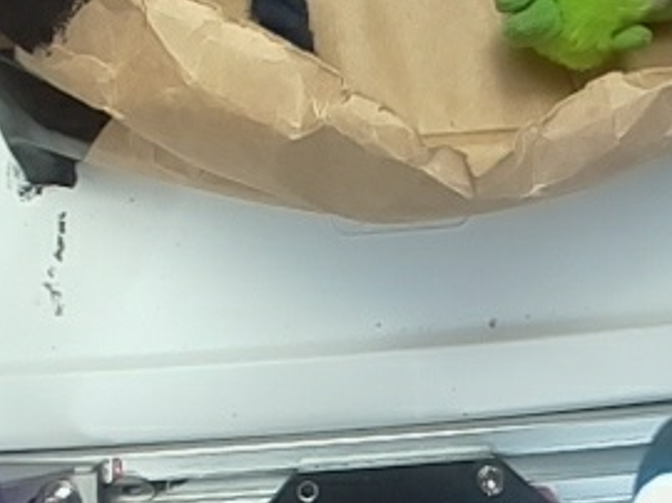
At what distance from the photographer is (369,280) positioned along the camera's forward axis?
28.7cm

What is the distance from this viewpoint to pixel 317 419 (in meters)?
0.284

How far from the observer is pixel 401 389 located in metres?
0.285

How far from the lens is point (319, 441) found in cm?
28.4

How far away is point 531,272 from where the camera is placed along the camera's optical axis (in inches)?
11.32

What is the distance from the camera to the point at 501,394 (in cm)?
28.6

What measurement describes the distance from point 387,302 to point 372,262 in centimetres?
1.5

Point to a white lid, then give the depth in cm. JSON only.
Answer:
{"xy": [411, 297], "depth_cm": 28.7}

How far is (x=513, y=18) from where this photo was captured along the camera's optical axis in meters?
0.252

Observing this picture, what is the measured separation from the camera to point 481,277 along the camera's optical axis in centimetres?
28.7

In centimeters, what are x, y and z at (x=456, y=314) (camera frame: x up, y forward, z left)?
(-2.2, 28.7, -4.1)

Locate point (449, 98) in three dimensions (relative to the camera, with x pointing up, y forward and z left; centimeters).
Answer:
(5.3, 28.7, -4.0)

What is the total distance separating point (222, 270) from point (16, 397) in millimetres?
85

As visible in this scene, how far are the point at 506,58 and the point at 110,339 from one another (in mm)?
170

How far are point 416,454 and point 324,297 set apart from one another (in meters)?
0.061
